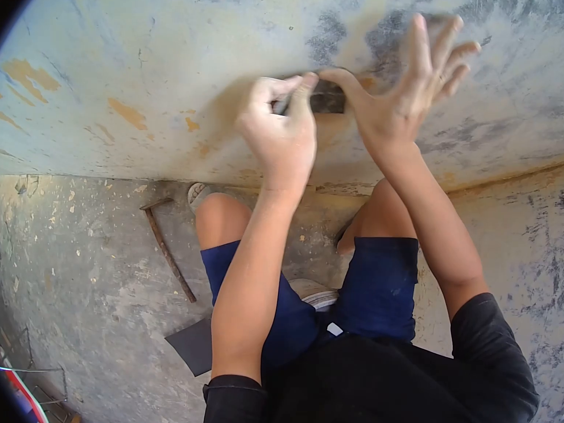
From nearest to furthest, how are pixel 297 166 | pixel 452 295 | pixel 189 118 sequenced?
pixel 297 166 < pixel 452 295 < pixel 189 118

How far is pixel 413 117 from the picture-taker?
0.180 metres

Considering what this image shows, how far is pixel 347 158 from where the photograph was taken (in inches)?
19.95

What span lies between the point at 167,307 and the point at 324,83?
92.7 centimetres

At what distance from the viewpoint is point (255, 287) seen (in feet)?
0.863

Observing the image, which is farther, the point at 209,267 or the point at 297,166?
the point at 209,267

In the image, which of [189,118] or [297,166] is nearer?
[297,166]

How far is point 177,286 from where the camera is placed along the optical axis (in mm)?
791

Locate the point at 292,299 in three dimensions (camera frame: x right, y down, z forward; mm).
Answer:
(18, 173, 419)

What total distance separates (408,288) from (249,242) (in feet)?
1.109

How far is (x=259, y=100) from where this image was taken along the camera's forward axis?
7.99 inches

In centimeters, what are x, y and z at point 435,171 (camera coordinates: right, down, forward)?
(39.1, -10.3, 47.6)

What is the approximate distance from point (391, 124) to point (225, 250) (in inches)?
10.51

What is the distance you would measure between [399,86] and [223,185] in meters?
0.772

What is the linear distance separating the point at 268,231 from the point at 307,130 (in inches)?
4.66

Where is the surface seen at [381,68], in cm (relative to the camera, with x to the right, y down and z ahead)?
(10.7, -16.1, 19.6)

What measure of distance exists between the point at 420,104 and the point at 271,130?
5.87 inches

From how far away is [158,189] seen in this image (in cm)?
81.4

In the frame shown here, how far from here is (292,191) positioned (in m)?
0.244

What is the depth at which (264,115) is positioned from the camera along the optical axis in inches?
8.15

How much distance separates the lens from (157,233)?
0.746 m

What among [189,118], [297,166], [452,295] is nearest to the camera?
[297,166]
